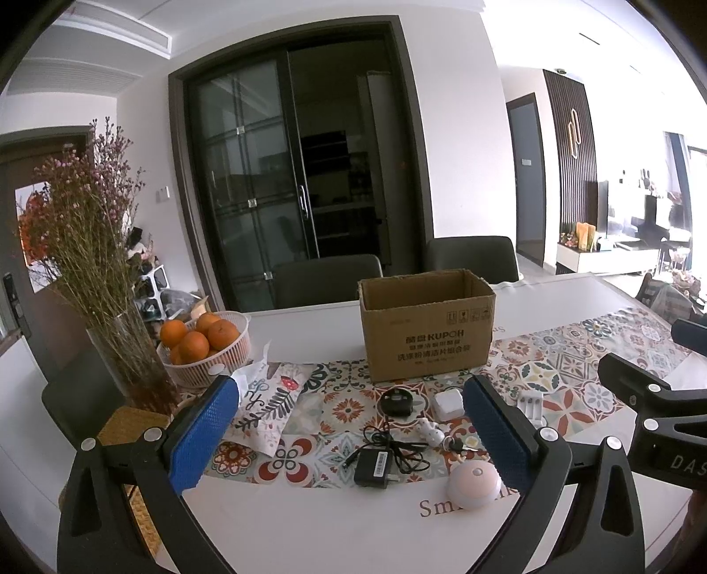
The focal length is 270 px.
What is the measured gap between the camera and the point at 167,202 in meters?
1.47

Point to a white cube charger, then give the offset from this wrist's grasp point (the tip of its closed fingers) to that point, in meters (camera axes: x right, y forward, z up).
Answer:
(449, 404), offset (0.152, 0.248, -0.126)

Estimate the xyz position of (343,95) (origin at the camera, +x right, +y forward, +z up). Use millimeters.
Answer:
(-52, 1584, 1506)

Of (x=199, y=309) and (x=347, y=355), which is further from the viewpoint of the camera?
(x=199, y=309)

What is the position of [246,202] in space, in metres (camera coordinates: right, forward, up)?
(-0.678, 1.605, 0.640)

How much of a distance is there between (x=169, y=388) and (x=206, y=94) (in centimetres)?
187.9

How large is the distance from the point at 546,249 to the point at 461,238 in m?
2.47

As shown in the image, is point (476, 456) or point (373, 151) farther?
point (373, 151)

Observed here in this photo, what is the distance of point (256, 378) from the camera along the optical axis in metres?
0.43

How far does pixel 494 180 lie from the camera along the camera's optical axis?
1401 mm

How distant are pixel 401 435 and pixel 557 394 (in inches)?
11.63

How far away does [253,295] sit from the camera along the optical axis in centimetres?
189.4

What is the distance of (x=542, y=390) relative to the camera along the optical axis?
0.38 m

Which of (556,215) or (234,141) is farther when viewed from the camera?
(556,215)

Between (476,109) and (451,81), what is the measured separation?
0.756 ft

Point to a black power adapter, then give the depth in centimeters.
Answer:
(374, 469), 29.7 centimeters

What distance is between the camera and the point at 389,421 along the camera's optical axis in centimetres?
40.3

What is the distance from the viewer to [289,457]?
0.36 m

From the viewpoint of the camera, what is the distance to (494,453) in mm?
74
